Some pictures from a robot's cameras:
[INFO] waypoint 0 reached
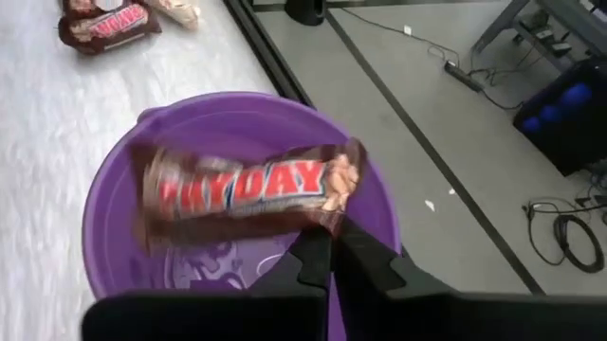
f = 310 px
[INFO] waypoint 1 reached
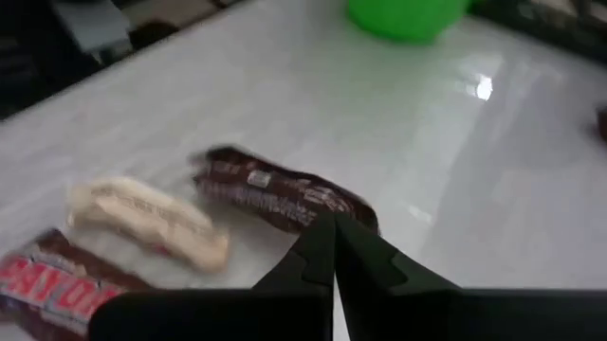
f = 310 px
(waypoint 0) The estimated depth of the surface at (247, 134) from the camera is 20.2 centimeters.
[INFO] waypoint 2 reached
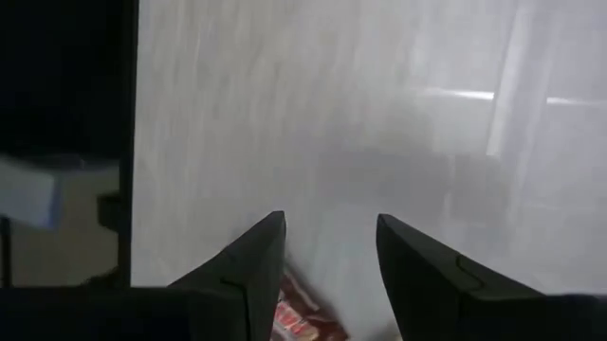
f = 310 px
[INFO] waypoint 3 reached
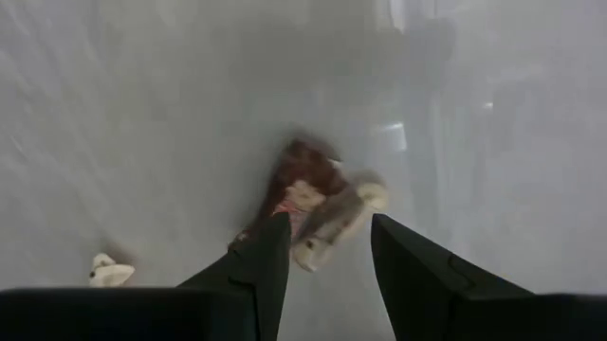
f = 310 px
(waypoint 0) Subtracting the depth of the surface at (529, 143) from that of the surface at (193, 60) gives -156.4 centimeters.
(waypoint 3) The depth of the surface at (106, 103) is 16.3 centimeters.
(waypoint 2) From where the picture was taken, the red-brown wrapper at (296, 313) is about 18.6 centimeters away.
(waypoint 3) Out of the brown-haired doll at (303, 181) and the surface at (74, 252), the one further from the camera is the surface at (74, 252).
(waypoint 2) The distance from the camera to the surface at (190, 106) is 21.3 centimeters.
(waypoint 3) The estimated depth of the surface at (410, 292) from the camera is 7.7 centimeters.
